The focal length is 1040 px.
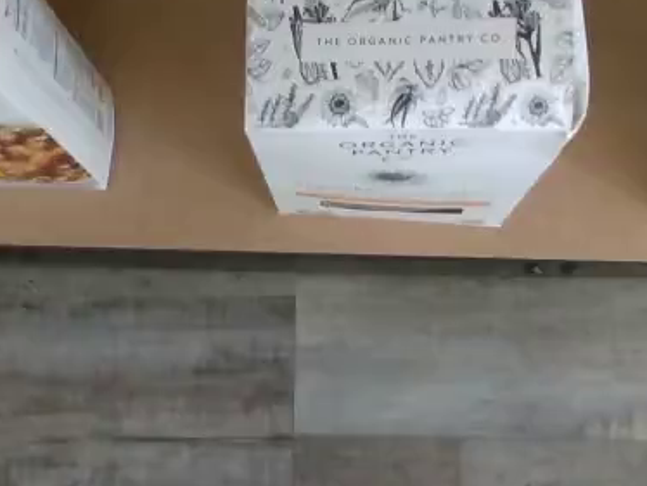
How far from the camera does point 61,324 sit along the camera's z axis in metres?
0.634

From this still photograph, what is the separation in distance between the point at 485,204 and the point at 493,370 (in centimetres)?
15.2

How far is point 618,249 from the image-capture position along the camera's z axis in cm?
55.9

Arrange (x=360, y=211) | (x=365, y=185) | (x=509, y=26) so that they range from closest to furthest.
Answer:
(x=509, y=26)
(x=365, y=185)
(x=360, y=211)

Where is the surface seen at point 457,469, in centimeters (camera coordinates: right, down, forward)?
(7.8, 13.2, 61.2)

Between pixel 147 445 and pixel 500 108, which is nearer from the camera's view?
pixel 500 108

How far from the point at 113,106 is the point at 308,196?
0.449ft

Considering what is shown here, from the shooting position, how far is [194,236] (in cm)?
56.5

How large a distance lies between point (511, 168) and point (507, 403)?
8.75 inches

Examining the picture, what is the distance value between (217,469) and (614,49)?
32.5 centimetres

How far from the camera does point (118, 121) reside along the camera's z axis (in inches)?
22.66

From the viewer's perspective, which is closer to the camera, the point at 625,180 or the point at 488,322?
the point at 625,180

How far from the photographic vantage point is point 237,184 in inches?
22.37

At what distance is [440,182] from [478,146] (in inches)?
2.12

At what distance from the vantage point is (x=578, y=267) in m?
0.578

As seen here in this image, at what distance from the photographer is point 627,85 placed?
0.570 meters

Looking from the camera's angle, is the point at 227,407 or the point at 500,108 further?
the point at 227,407

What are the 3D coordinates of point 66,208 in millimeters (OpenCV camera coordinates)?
(-142, -19, 569)

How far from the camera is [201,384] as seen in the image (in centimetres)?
62.5

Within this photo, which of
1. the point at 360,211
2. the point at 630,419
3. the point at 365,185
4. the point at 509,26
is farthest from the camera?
the point at 630,419

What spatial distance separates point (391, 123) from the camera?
0.386 meters

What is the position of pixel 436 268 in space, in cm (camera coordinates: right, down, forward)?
(6.8, 1.6, 63.2)

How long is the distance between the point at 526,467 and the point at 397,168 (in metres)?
0.253
